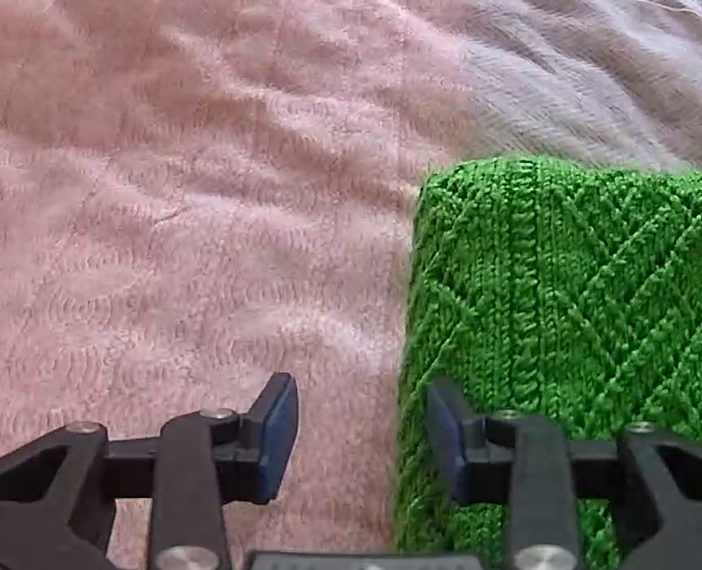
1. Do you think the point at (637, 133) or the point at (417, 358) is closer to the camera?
The point at (417, 358)
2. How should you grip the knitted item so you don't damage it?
Gently pinch a thick fold, without snagging the yarn
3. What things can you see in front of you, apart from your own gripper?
A folded green knit and a pink and greyish-white cloth
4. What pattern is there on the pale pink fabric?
Concentric curved, ring-like lines
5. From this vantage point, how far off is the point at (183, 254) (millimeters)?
Approx. 251 mm
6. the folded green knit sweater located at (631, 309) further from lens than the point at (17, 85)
No
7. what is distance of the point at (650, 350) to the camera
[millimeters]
Approx. 167 mm
